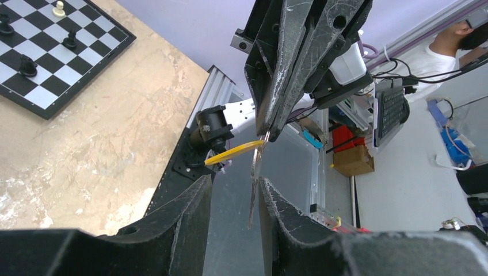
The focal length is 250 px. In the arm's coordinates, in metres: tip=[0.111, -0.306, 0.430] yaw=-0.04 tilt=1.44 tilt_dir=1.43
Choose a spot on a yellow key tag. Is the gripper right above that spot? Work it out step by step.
Yellow key tag: pixel (250, 146)
Spot straight below the gripper: (92, 253)
Gap right in the image ≈ -0.001 m
Gap up in the image ≈ 0.017 m
Image right, in the arm's axes = (cos(yaw), sin(yaw)) = (cos(-0.04), sin(-0.04)) = (0.999, -0.040)
Image up, in the arm's axes = (-sin(yaw), cos(yaw)) = (0.040, 0.999)
Move = gap right × image right + gap up × image up = -0.001 × (0.999, -0.040) + 0.017 × (0.040, 0.999) = (0.000, 0.017) m
Goal = tip + move = (0.111, -0.306) + (0.000, 0.017) = (0.111, -0.289) m
Length of the move = √(0.000² + 0.017²) = 0.017 m
Lined up (within 0.02 m)? 0.017 < 0.02, so yes
